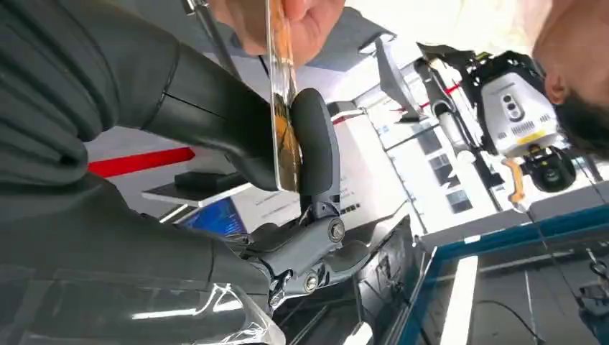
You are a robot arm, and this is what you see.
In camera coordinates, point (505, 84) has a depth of 143 centimetres.
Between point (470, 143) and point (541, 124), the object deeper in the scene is point (470, 143).
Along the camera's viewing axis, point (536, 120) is 138 centimetres out.
